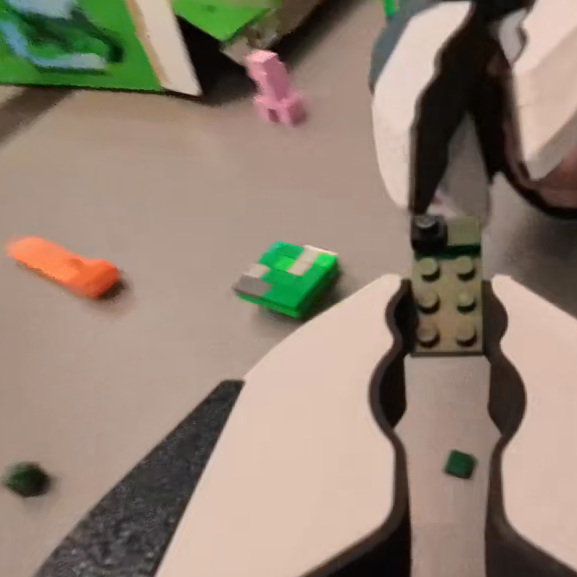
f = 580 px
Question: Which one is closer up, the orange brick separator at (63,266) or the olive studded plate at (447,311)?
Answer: That's the olive studded plate.

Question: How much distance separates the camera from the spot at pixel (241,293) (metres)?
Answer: It's about 0.257 m away.

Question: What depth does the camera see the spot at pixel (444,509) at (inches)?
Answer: Roughly 6.9 in from the viewpoint.

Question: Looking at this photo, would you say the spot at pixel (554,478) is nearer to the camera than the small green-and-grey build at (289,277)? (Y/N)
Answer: Y.

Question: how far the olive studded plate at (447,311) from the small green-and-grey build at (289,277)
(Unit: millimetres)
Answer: Just about 132 mm.

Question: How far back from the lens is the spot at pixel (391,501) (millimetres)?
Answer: I'd say 72 mm.

